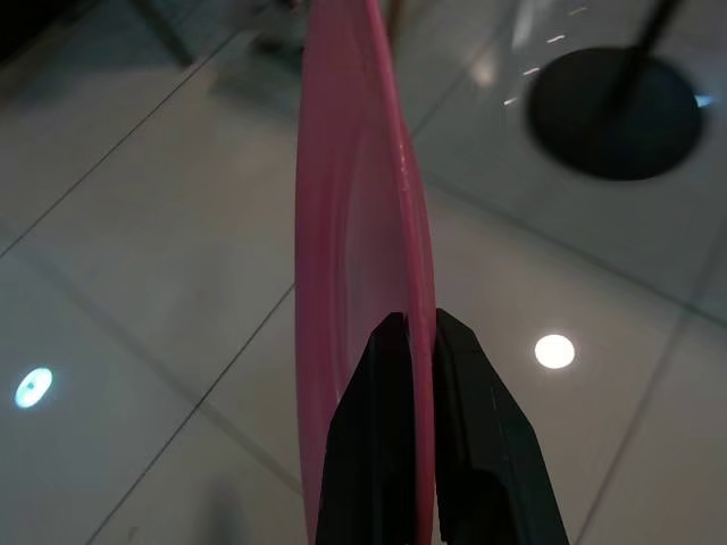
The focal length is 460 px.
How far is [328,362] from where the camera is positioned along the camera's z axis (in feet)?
0.701

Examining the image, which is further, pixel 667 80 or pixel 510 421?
pixel 667 80

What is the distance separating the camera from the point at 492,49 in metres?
1.057

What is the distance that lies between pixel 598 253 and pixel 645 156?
0.716 feet

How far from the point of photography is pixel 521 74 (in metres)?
1.013

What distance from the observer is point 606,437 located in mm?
724

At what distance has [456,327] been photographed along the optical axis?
0.090 meters

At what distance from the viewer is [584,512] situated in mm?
677

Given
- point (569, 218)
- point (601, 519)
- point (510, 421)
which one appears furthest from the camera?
point (569, 218)

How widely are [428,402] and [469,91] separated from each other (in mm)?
1045

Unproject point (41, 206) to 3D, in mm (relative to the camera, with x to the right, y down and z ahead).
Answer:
(-735, -139, 1065)

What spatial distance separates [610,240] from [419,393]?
0.906m

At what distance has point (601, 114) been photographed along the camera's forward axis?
91.3 cm

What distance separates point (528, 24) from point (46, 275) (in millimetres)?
1209

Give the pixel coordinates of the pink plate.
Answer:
(358,239)

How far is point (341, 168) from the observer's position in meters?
0.160

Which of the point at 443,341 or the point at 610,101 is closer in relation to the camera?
the point at 443,341

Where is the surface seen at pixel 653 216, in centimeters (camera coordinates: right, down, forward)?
(54.2, -9.4, 86.1)
